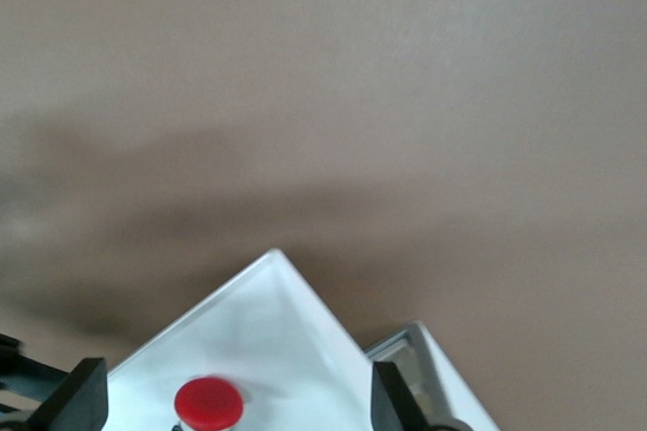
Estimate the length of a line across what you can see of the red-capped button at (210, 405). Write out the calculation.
Actual span ≈ 3.8 cm
Opposite edges: (174, 405), (242, 405)
Span in pixels = 242 − 174 = 68 px
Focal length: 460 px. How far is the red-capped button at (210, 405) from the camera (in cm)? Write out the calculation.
Distance from the camera = focal length × actual span / span in pixels = 460 × 3.8 / 68 = 25.7 cm
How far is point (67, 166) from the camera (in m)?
0.419
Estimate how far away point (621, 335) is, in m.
0.372
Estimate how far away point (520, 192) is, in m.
0.362
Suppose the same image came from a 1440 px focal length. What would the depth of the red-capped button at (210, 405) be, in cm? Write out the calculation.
Distance from the camera = focal length × actual span / span in pixels = 1440 × 3.8 / 68 = 80.5 cm
